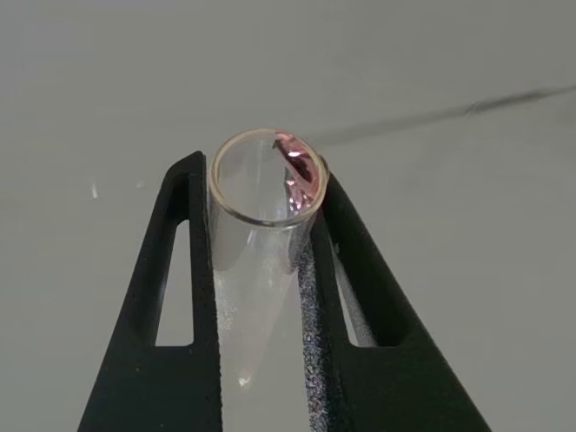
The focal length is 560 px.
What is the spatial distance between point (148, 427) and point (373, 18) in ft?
1.188

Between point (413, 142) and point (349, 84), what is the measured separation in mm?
62

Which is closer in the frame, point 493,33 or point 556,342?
point 493,33

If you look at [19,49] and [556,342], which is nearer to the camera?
[19,49]

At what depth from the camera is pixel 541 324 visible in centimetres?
46.3

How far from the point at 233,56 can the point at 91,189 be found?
148 millimetres

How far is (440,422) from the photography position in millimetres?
74

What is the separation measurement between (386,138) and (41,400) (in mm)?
348

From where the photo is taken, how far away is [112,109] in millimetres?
403

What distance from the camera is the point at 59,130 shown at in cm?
40.5

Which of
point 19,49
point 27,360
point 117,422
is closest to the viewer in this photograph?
point 117,422

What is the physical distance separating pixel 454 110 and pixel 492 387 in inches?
8.91

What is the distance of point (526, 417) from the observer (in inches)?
19.33

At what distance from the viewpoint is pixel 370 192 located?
427 mm

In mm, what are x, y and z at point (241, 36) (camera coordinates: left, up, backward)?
(33, 126, -389)

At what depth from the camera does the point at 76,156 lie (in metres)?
0.411

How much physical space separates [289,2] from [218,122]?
3.81 inches

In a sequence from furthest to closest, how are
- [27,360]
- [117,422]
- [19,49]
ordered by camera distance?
1. [27,360]
2. [19,49]
3. [117,422]

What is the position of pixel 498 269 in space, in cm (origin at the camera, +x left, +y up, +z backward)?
(-15.3, -3.9, -44.7)

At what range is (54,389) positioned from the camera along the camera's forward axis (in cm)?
44.9

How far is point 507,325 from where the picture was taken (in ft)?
1.519

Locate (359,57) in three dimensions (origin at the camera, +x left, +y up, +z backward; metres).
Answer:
(-0.048, 0.109, -0.394)
